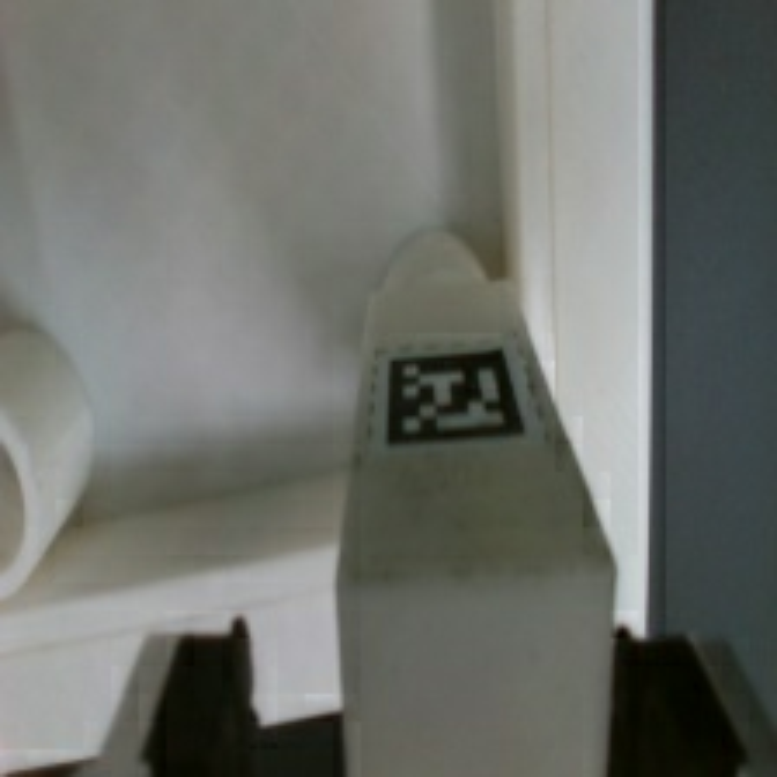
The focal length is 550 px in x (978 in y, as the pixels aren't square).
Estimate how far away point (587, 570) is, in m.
0.06
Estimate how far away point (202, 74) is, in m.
0.14
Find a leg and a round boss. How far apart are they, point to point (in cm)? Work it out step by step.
Leg: at (470, 556), depth ≈ 6.4 cm
Round boss: at (29, 452), depth ≈ 13.0 cm
Offset in the image plane ≈ 9.5 cm
Depth offset = 13.0 − 6.4 = 6.6 cm
Total distance = √(offset in the image plane² + depth offset²) = √(9.5² + 6.6²) = 11.6 cm
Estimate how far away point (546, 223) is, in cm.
11.7
